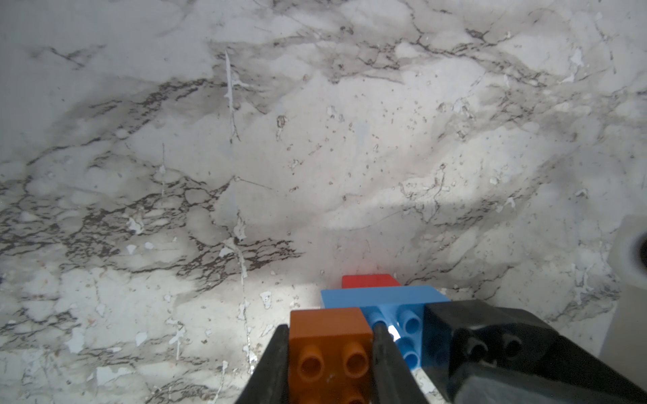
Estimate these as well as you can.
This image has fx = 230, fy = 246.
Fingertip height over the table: 4.9cm
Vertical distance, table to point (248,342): 0.0cm
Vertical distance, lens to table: 14.1cm
